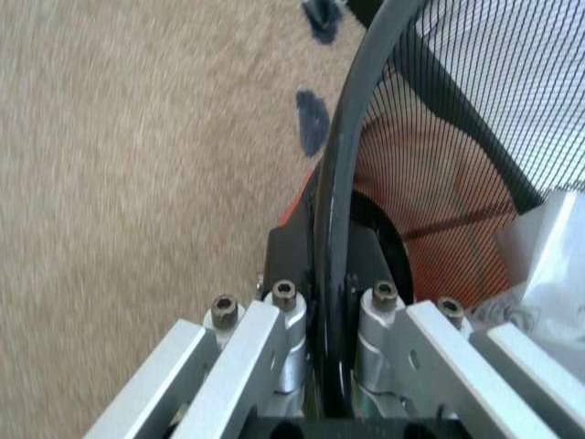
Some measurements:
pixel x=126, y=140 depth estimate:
0.298 meters
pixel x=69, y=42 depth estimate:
0.282 meters
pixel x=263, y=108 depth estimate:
0.356 meters
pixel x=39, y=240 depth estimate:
0.267 meters
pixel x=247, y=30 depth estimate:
0.352 meters
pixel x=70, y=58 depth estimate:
0.282 meters
